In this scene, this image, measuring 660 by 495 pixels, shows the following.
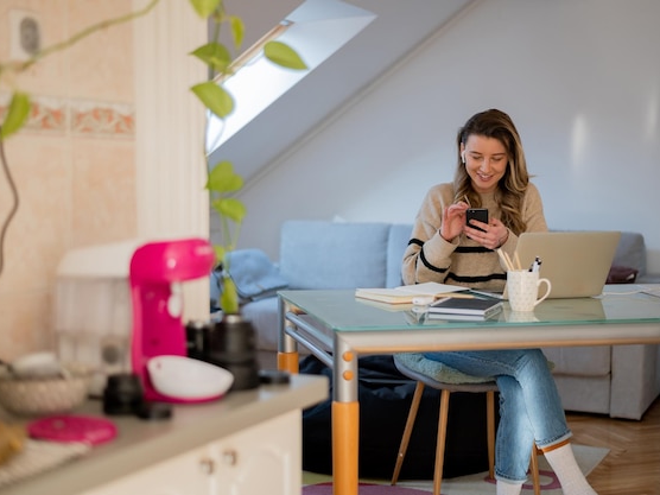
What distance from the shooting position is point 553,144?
17.1ft

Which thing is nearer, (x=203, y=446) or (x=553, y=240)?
(x=203, y=446)

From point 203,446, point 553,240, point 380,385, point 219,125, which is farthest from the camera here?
point 219,125

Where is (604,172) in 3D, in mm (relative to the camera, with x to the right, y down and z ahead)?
(1411, -384, 5076)

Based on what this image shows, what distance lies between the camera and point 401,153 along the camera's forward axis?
5.61 metres

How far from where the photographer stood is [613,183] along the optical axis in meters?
5.05

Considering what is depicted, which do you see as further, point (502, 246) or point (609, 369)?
point (609, 369)

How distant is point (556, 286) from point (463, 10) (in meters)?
3.17

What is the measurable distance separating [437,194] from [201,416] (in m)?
1.95

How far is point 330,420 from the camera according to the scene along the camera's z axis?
3184 mm

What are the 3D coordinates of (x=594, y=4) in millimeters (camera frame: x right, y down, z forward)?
(1359, -1252, 5084)

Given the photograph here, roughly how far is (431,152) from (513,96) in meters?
0.55

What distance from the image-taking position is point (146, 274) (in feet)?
4.22

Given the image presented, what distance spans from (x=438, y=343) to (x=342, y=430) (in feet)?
0.88

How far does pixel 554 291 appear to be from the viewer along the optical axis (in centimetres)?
257

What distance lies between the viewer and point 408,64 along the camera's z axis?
5.56m

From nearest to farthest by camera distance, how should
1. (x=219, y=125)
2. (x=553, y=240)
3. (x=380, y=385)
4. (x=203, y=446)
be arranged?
(x=203, y=446), (x=553, y=240), (x=380, y=385), (x=219, y=125)

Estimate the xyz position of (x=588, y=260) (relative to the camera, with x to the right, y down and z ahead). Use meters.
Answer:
(0.67, 0.03, 2.55)

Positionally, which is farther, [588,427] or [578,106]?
[578,106]

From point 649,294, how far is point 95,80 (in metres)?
1.75

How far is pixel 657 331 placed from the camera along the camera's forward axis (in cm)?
219

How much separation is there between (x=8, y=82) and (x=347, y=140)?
440 cm

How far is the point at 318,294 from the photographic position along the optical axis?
2.70m
